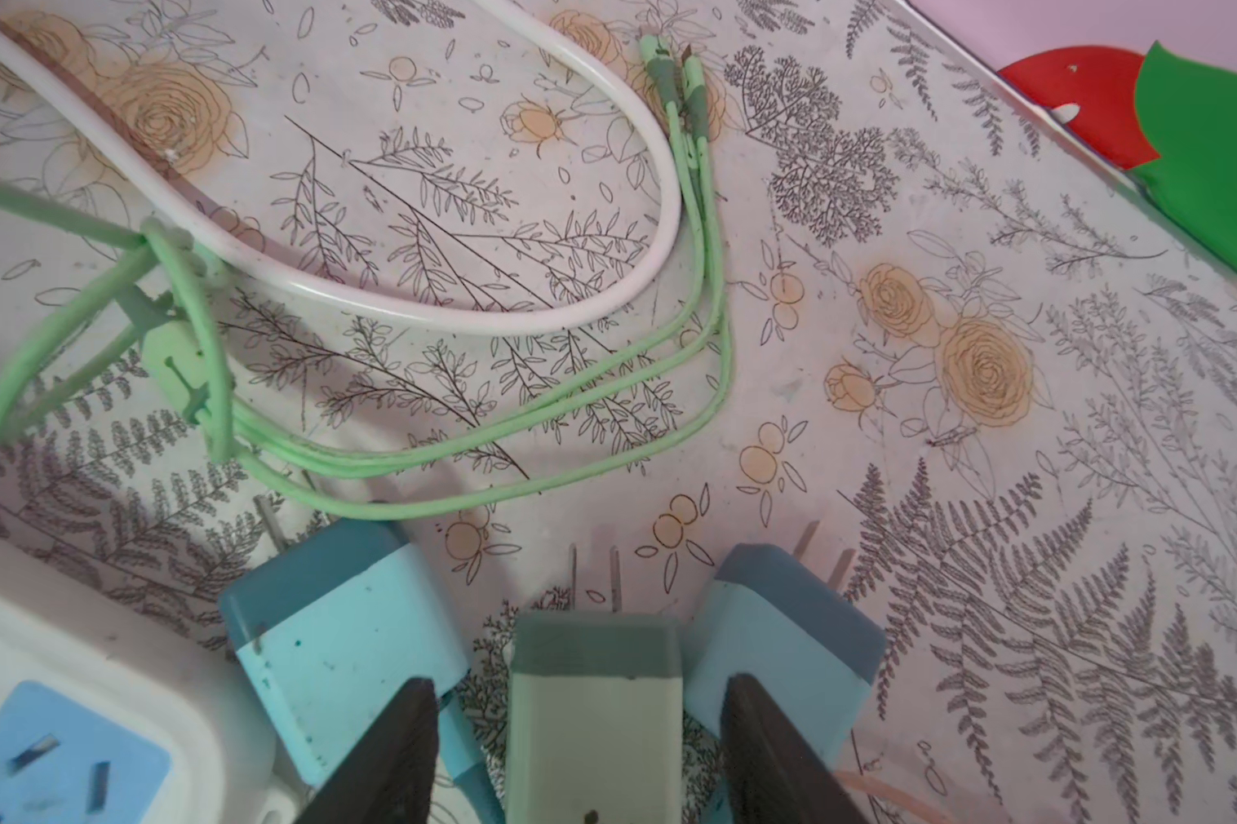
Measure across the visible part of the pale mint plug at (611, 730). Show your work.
Real span ~ 4.0 cm
Endpoints: (507, 730), (681, 730)
Span in pixels = 681 - 507 = 174 px
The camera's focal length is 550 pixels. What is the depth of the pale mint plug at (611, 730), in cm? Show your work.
Depth = focal length * real span / span in pixels = 550 * 4.0 / 174 = 12.6 cm
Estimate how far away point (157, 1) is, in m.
0.180
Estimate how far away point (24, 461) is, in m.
0.142
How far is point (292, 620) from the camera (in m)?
0.120
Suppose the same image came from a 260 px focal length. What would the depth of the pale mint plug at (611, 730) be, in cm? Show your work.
Depth = focal length * real span / span in pixels = 260 * 4.0 / 174 = 6.0 cm
